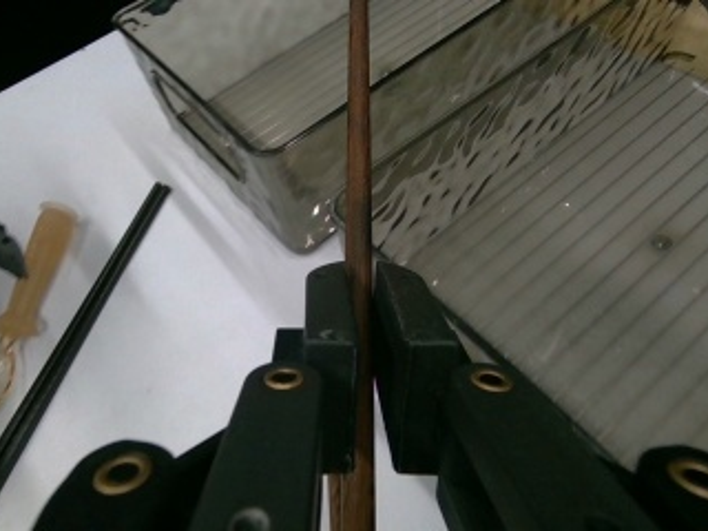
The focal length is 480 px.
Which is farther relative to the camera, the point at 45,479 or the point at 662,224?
the point at 662,224

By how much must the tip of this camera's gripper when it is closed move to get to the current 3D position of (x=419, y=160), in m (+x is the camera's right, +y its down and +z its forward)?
(0.027, -0.050, 0.079)

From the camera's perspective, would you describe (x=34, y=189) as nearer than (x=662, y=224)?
No

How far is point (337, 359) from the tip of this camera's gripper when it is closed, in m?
0.040

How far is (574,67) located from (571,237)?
0.079m

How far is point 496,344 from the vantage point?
0.216 m

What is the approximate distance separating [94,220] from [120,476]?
0.261 m

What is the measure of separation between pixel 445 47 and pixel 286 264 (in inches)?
4.92

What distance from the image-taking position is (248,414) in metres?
0.061

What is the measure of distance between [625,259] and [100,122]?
33.0 cm

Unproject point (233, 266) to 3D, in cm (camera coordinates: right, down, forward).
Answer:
(-6.4, 0.1, 25.0)

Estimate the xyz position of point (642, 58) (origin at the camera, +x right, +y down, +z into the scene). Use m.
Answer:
(0.160, -0.116, 0.283)

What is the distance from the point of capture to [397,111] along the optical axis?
0.218 metres

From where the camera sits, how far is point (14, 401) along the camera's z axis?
0.712ft

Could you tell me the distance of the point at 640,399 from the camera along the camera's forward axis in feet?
0.652

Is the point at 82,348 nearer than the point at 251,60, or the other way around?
the point at 82,348

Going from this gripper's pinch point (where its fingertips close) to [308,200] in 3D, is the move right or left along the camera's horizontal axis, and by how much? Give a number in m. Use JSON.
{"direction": "left", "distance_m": 0.020}

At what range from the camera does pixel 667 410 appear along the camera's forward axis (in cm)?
19.6

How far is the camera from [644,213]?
0.803 ft

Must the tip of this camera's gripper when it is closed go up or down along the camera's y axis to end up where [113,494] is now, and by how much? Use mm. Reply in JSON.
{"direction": "down", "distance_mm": 16}

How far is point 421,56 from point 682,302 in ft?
0.505

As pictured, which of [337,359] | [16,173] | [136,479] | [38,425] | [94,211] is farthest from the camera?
[16,173]

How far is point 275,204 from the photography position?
0.214 metres

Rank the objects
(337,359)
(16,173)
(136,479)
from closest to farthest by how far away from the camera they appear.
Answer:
1. (136,479)
2. (337,359)
3. (16,173)

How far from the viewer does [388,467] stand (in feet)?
0.629

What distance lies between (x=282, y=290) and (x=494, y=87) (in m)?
0.131

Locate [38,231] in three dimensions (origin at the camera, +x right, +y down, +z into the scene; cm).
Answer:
(-17.9, -2.0, 25.7)
